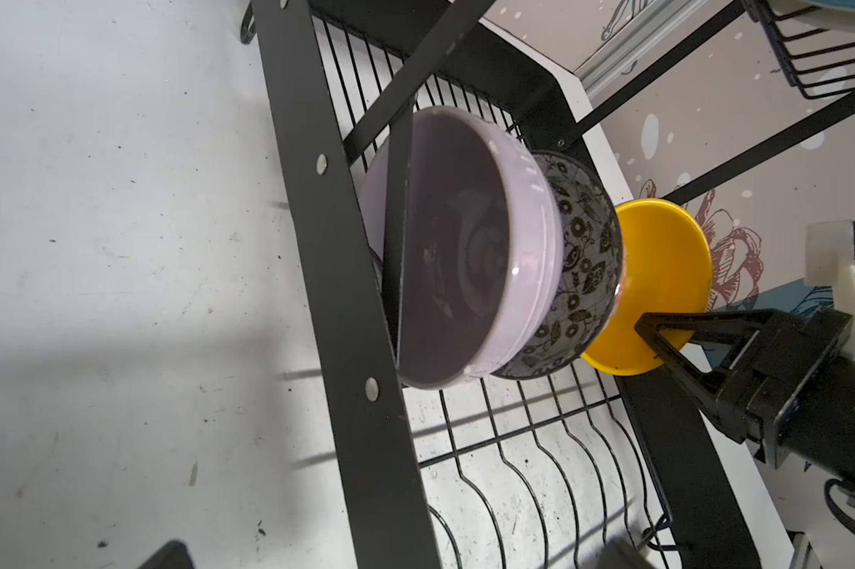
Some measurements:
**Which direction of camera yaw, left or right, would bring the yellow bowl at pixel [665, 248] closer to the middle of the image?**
Right.

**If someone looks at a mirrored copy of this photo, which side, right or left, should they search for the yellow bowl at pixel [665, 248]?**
Left.

